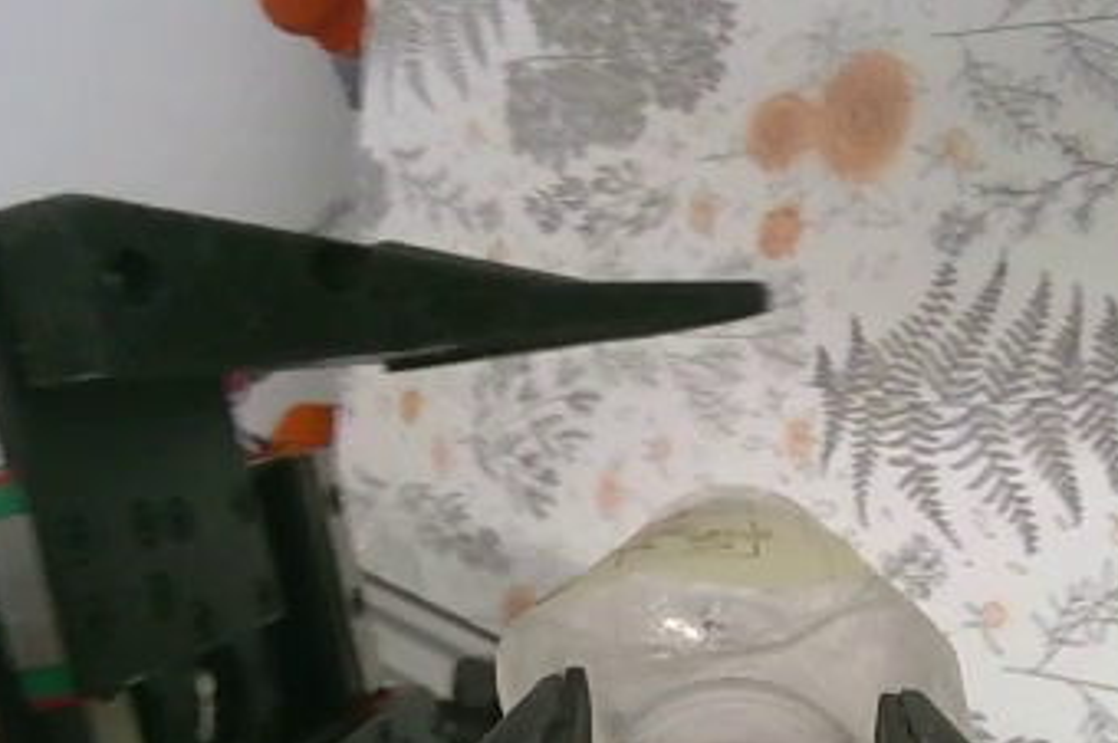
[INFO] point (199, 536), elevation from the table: 29.6 cm.
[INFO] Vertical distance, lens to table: 37.5 cm.
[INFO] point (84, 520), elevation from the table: 31.5 cm.
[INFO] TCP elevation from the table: 27.0 cm.
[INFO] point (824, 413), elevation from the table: 0.0 cm.
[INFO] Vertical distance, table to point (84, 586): 31.6 cm.
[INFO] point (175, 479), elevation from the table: 30.0 cm.
